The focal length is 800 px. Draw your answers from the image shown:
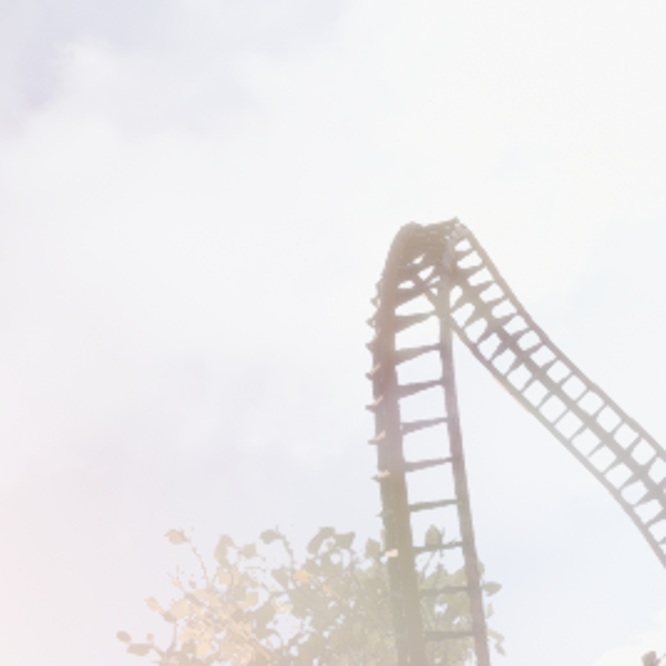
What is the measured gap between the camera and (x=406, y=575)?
53.7 feet

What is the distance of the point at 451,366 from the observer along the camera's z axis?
17.9 m

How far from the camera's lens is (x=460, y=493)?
16868 millimetres

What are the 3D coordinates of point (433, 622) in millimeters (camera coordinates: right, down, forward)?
(3041, 8439, 22500)

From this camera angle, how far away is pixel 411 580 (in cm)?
1633

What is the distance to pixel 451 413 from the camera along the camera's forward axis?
57.5 ft

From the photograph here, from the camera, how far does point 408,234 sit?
21.5m

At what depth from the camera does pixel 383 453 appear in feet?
61.1

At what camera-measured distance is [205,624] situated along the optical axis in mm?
26029

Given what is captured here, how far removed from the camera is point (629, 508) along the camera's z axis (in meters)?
25.2
